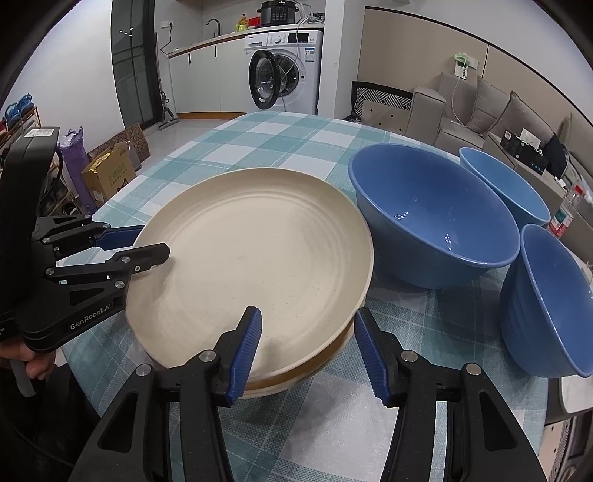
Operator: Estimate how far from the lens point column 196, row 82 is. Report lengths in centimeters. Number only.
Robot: 158.0
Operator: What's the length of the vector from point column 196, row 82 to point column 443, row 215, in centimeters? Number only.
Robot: 252.8
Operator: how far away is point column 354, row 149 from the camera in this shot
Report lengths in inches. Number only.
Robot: 15.2
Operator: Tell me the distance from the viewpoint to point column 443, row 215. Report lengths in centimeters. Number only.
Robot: 21.8
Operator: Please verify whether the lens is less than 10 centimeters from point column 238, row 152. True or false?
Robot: false
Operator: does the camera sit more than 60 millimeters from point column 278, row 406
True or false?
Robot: true
